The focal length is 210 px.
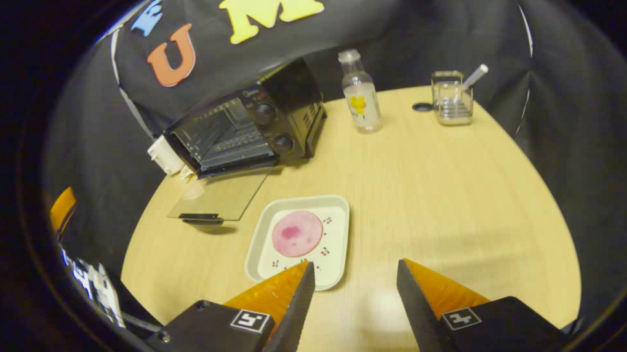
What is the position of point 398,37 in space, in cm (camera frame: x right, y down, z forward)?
(23.9, -51.0, 47.1)

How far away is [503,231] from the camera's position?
0.155m

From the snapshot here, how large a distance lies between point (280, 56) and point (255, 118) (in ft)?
1.513

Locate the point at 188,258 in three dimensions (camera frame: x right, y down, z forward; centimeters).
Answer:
(-26.6, 18.1, 33.0)

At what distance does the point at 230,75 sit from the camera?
0.654 m

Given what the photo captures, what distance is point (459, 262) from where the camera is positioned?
0.527 ft

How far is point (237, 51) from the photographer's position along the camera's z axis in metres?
0.578

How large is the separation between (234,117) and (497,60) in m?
0.959

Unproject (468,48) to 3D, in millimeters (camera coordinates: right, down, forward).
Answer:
(484, -510, 410)

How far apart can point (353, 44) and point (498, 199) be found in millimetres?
635

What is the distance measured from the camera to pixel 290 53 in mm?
594

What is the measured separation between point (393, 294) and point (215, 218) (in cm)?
30.7

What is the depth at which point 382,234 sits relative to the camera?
0.229 m

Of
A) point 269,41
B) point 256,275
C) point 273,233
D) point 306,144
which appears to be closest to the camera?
point 256,275

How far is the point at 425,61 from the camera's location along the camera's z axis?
0.506 metres

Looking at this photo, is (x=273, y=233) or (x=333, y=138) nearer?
(x=273, y=233)

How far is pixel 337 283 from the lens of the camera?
203 millimetres

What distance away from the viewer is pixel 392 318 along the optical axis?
0.148 meters

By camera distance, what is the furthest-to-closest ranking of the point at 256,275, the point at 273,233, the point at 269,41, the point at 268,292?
the point at 269,41 → the point at 273,233 → the point at 256,275 → the point at 268,292

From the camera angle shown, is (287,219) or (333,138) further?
(333,138)

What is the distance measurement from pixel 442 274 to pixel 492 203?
0.423 feet

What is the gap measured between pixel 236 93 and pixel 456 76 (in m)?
0.410

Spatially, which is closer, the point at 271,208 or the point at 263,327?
the point at 263,327
